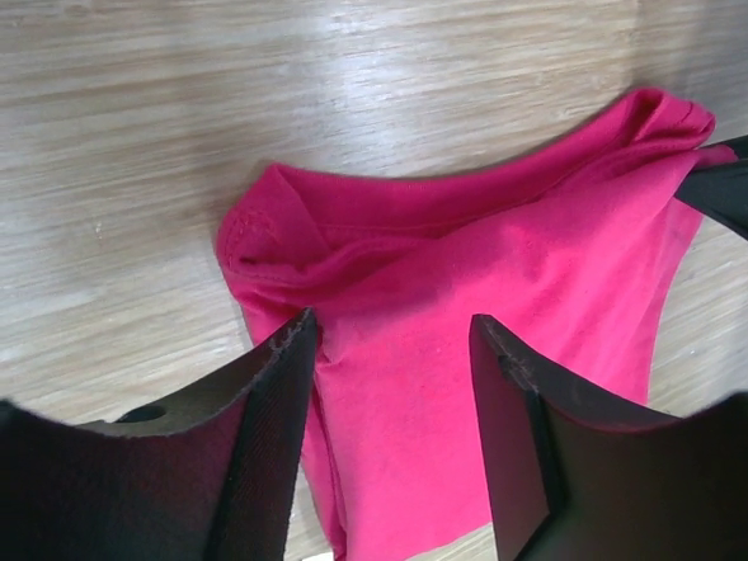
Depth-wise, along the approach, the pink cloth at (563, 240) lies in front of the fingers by 4.6 cm.
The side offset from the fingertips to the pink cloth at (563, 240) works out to 6.4 cm to the right.
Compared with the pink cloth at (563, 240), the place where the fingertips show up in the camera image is lower.
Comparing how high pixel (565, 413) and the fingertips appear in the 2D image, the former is lower.
